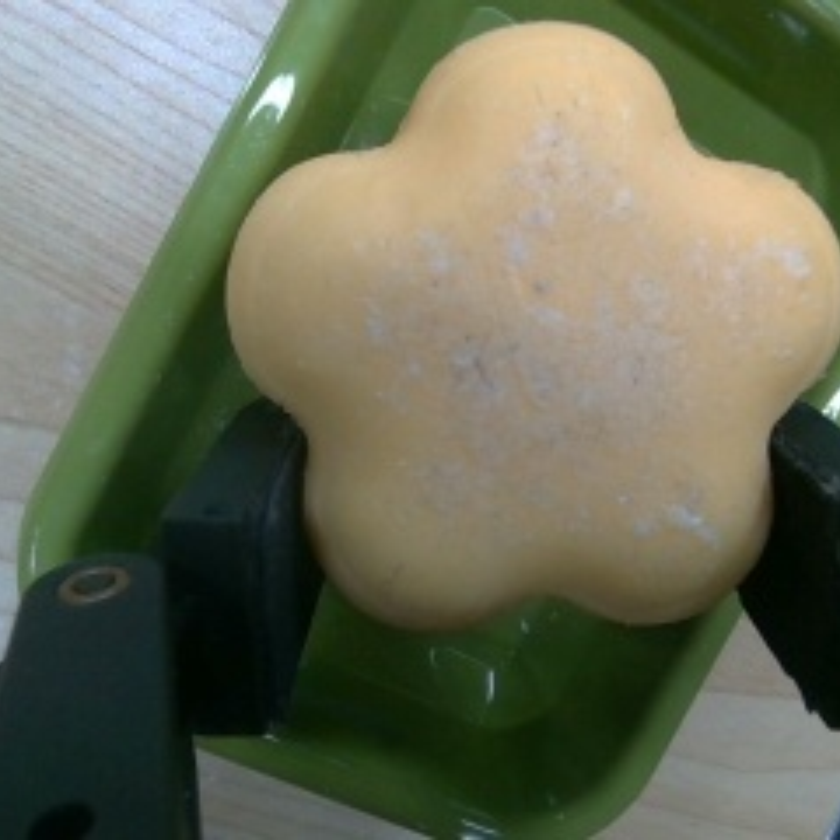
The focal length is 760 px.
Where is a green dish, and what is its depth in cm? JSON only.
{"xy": [491, 729], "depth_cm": 12.9}
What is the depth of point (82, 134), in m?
0.12
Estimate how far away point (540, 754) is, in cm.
12.1
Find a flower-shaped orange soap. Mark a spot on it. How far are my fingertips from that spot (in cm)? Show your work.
Where the fingertips would meet: pixel (538, 463), depth ~ 11.2 cm
Flower-shaped orange soap: pixel (537, 292), depth ~ 6.8 cm
Ahead = object depth - fingertip depth = 6.8 - 11.2 = -4.4 cm
Right of the fingertips ~ -0.4 cm
Down from the fingertips ~ -1.8 cm
Straight-line distance = sqrt(ahead**2 + right**2 + down**2) = sqrt((-4.4)**2 + (-0.4)**2 + (-1.8)**2) = 4.8 cm
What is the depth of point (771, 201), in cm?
7.2
